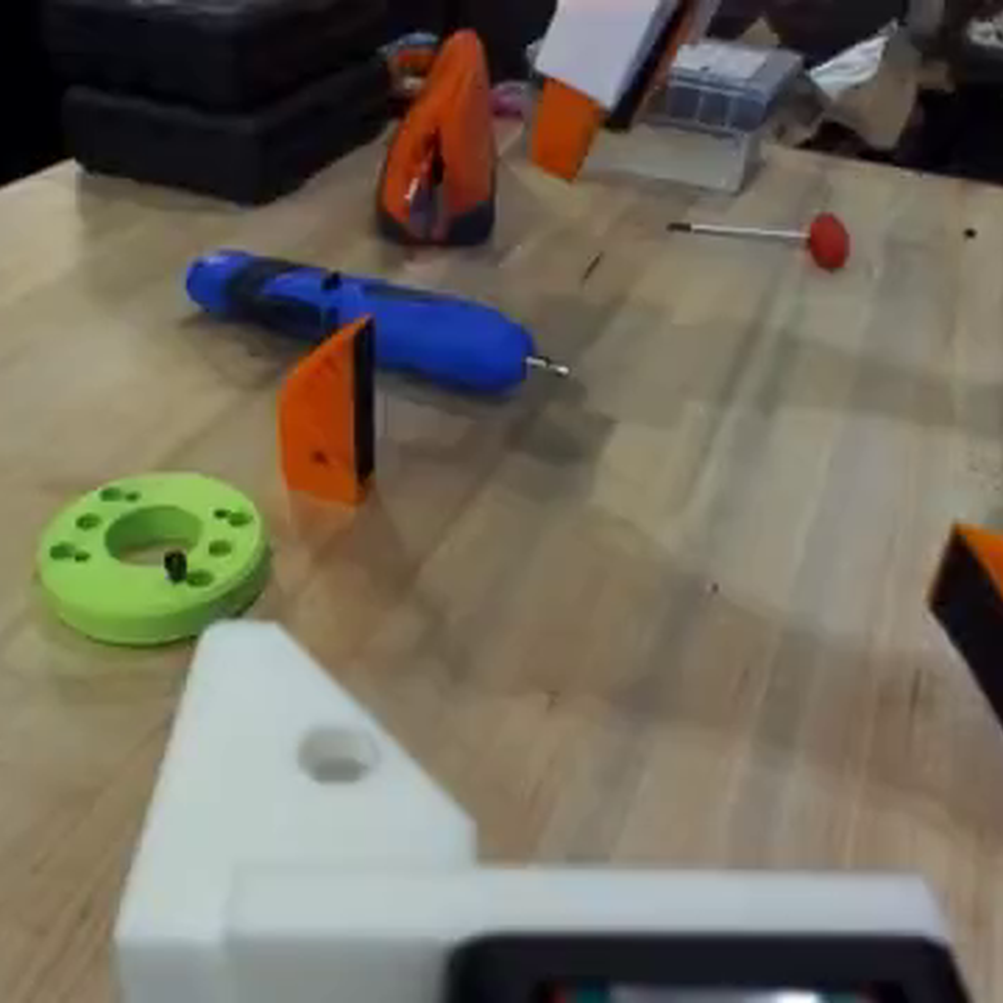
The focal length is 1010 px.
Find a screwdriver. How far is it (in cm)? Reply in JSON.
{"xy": [455, 344], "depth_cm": 51.8}
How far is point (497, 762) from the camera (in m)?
0.351
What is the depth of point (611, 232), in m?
0.732
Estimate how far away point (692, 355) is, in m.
0.593
